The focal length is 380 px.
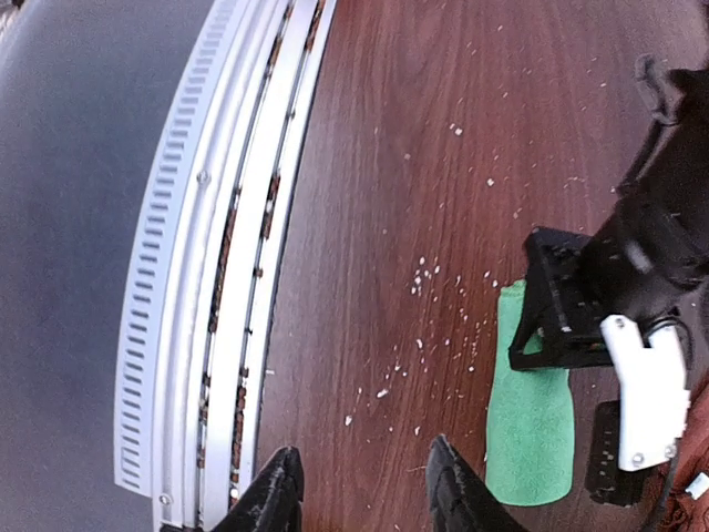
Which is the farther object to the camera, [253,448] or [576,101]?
[576,101]

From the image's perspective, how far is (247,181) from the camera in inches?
11.28

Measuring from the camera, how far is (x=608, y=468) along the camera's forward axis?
130mm

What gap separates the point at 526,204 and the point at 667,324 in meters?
0.17

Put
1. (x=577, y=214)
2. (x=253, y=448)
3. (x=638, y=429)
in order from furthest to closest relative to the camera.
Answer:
(x=577, y=214), (x=253, y=448), (x=638, y=429)

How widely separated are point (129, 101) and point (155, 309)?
0.20 metres

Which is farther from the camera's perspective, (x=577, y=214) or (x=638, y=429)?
(x=577, y=214)

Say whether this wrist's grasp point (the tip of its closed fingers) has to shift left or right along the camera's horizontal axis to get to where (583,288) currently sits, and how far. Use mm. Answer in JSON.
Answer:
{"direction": "right", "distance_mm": 108}

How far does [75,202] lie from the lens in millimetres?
278

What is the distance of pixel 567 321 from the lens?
14.9 centimetres

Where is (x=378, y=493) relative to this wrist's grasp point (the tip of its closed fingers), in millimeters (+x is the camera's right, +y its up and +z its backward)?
(13, -127, -166)

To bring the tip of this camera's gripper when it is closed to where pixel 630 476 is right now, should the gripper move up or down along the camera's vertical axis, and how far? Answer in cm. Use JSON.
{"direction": "down", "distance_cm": 4.1}

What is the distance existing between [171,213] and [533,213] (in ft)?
0.98

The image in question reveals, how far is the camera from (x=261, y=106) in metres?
0.29

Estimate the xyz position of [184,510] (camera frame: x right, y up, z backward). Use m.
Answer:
(-0.150, -0.211, -0.249)

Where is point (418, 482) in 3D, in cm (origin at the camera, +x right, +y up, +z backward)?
(4.6, -17.3, -26.0)

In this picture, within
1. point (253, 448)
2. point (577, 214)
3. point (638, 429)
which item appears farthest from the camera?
point (577, 214)

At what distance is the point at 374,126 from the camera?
295mm

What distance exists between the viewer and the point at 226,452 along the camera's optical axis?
259 millimetres

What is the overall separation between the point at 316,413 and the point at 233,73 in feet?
0.98

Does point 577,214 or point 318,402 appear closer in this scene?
point 318,402

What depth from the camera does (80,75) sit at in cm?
29.6

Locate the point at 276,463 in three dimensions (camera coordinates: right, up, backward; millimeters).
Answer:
(-21, -49, -82)

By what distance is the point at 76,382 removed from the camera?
0.26m

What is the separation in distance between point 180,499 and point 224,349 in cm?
14.4

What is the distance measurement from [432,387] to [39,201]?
406 mm

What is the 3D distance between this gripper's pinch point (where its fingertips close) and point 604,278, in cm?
13.7
